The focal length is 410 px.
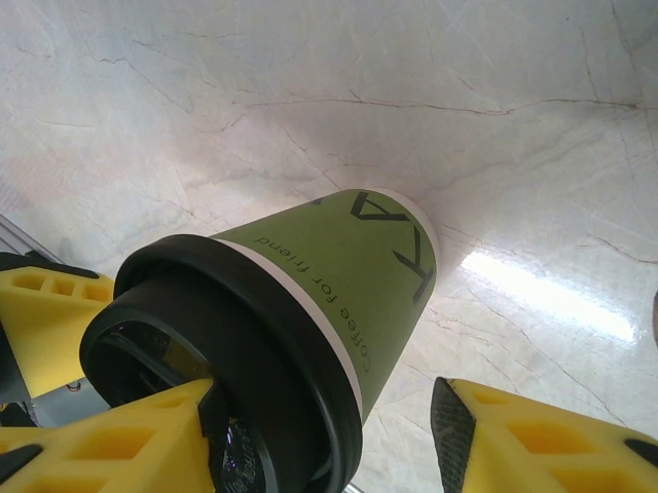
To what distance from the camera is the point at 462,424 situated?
0.073 meters

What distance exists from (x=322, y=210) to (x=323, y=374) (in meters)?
0.068

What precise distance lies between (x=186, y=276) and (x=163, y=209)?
0.205 meters

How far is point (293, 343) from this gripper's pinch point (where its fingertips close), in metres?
0.016

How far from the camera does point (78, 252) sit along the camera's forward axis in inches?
15.66

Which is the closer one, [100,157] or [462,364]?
[462,364]

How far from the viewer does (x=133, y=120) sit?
267mm

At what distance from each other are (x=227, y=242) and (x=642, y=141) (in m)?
0.131

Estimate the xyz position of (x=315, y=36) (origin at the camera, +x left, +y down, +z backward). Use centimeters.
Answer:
(0.4, -9.1, -17.3)

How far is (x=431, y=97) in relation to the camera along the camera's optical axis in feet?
0.513

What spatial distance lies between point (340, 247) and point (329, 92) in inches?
3.45

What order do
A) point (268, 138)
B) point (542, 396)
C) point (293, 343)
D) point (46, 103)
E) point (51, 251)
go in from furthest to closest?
point (51, 251), point (46, 103), point (268, 138), point (542, 396), point (293, 343)

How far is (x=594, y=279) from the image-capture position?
0.149 metres

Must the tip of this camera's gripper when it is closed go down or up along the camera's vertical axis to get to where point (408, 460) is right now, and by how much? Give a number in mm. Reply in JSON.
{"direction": "down", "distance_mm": 96}

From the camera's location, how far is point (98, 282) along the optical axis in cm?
17.6

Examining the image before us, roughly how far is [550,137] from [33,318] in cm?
20.4

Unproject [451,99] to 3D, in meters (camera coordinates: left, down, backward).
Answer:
(-0.048, -0.056, -0.152)

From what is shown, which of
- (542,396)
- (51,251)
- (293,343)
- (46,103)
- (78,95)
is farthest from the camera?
(51,251)

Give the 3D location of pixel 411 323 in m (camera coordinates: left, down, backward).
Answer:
(-0.031, 0.027, -0.144)

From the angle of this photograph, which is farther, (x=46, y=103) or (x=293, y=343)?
(x=46, y=103)

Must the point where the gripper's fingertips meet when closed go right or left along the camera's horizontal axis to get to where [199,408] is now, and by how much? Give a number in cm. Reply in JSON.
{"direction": "left", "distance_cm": 2.5}

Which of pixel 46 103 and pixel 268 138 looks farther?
pixel 46 103

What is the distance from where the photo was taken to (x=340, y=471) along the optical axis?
0.323 ft

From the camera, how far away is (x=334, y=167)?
0.194m

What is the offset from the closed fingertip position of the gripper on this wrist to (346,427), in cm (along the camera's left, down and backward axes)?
(-0.4, 0.8, -0.3)

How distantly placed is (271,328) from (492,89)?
11.6 centimetres

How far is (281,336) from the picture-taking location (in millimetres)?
93
